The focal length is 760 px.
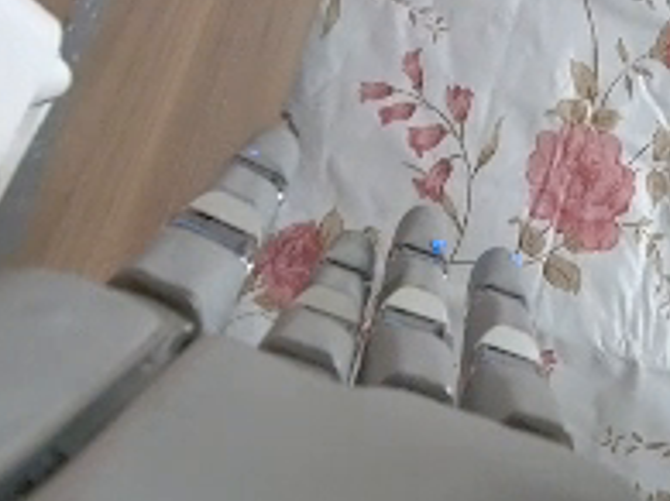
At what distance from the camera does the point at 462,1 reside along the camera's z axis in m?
0.512

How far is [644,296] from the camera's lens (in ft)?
1.655

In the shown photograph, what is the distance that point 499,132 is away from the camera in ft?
1.677

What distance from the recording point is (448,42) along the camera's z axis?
513 mm

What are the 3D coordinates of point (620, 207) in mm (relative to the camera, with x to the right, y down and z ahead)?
(201, -28, 506)

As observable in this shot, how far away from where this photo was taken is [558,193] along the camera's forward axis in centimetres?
50.8

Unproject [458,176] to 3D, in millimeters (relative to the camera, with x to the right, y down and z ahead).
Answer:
(87, -47, 514)

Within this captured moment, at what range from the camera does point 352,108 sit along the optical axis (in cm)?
51.9

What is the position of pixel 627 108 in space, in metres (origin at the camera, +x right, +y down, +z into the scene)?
(0.206, -0.093, 0.505)

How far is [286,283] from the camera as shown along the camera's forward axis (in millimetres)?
529

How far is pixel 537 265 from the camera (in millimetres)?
508

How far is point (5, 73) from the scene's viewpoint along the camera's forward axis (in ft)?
0.597
